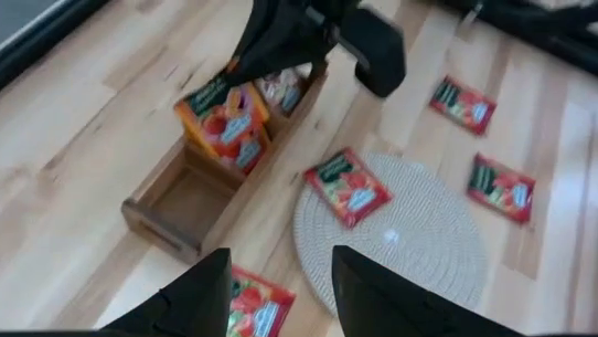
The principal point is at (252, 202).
Using camera axes x right, y down, z forward, what displacement in inches would take the gripper's fingertips to the red sachet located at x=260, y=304?
[-0.1, 2.8, 8.0]
